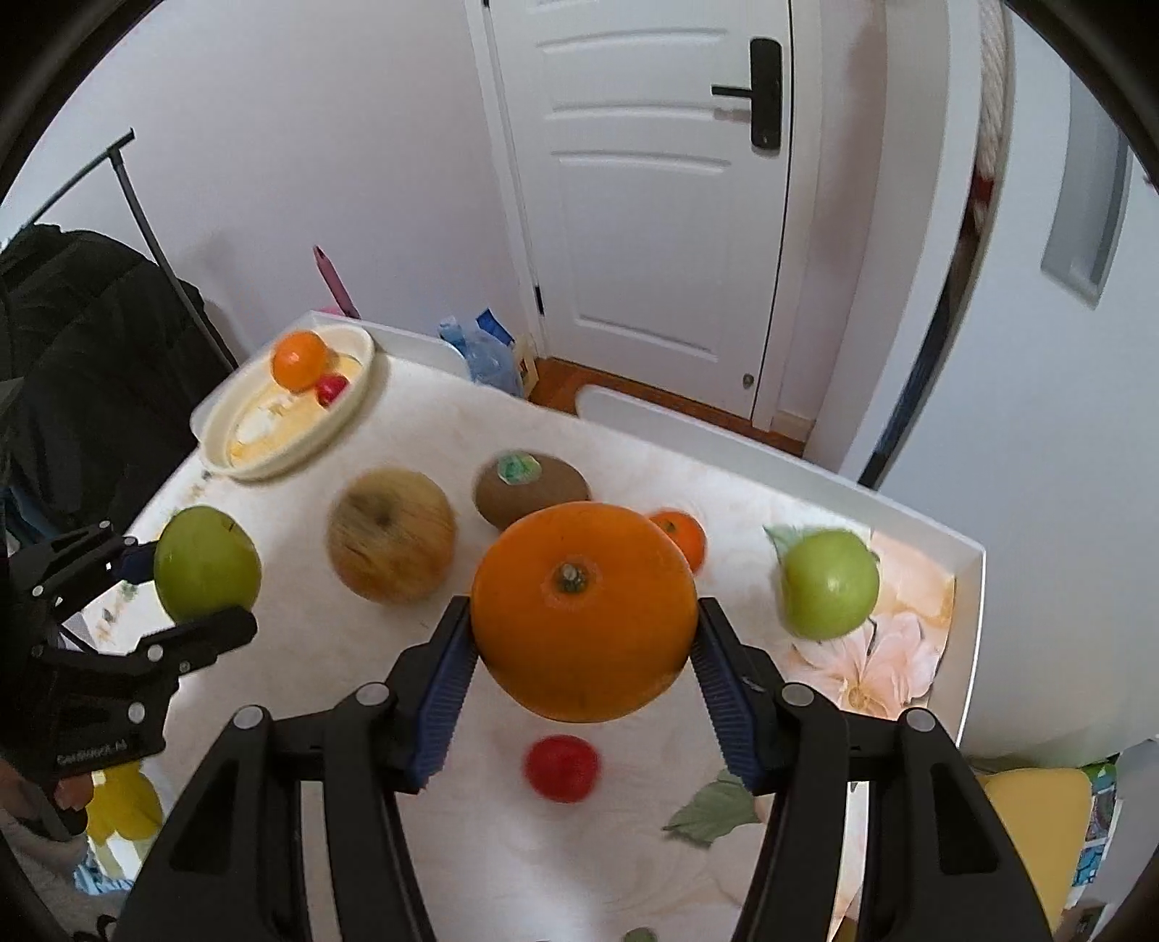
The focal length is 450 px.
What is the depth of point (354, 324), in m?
0.377
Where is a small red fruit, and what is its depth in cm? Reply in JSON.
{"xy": [562, 767], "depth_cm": 15.5}
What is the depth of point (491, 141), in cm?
95.1
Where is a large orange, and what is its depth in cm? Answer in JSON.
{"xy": [584, 613], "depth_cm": 9.2}
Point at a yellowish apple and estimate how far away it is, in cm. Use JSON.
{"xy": [392, 536], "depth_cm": 19.7}
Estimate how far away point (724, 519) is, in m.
0.245
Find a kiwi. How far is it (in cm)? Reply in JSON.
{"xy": [531, 488], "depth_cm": 23.1}
